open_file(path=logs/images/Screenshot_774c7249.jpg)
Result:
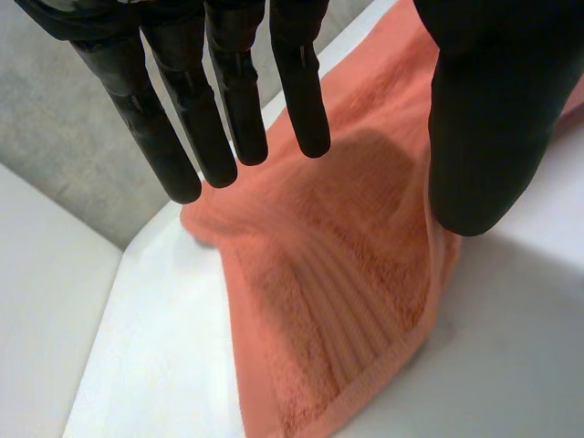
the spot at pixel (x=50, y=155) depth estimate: 57.2cm
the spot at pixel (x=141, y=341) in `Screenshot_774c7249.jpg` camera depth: 29.9cm
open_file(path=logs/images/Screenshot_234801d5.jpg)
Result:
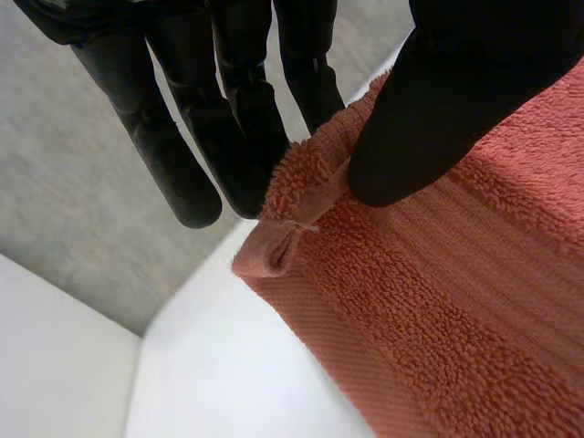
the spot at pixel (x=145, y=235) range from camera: 54.5cm
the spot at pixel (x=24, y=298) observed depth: 45.0cm
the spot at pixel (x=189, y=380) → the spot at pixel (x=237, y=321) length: 7.1cm
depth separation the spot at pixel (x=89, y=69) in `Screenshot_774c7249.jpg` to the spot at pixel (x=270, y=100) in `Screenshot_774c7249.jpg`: 8.9cm
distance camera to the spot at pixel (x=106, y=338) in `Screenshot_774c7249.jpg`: 37.0cm
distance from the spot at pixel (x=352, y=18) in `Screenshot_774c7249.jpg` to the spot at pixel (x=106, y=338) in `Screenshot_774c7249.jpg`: 62.4cm
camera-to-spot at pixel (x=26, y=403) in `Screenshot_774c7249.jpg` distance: 29.8cm
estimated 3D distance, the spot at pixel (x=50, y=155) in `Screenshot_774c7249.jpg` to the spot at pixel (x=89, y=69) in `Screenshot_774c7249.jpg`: 15.1cm
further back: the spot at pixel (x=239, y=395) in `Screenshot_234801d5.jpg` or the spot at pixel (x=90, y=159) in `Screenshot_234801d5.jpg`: The spot at pixel (x=90, y=159) in `Screenshot_234801d5.jpg`
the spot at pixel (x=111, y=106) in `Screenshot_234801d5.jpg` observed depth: 48.9cm
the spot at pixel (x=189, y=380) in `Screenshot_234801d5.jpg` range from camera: 34.2cm
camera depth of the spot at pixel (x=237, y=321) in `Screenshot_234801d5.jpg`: 35.0cm
